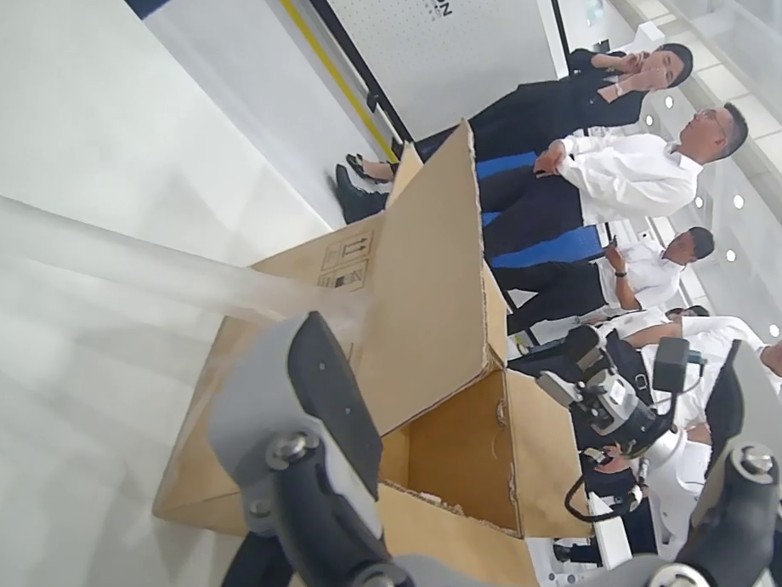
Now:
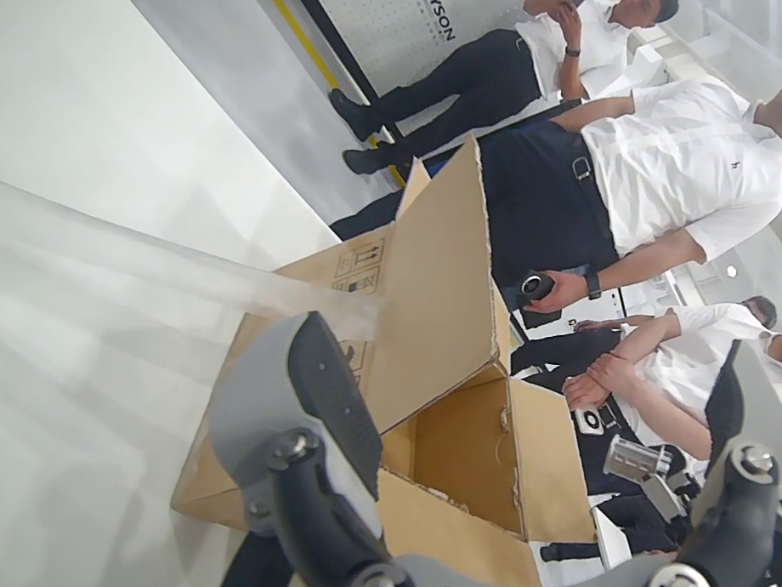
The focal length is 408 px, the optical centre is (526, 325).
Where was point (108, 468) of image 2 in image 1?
[85, 476]
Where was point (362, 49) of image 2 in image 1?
[355, 25]
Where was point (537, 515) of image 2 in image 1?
[533, 512]
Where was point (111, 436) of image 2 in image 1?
[88, 443]
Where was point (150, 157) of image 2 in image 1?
[124, 144]
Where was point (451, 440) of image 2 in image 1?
[446, 433]
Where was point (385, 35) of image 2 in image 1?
[379, 10]
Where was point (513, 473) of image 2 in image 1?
[509, 468]
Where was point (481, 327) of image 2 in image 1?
[473, 332]
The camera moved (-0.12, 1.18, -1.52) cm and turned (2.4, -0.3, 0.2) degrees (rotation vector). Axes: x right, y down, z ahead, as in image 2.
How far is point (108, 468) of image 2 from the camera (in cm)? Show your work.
Same point in image 1: (85, 476)
Lens distortion: too large to triangulate
Depth by eye ≈ 24.5 cm
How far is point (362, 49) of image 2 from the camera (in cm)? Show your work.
Same point in image 1: (355, 25)
Lens distortion: too large to triangulate
Depth by eye ≈ 195.4 cm
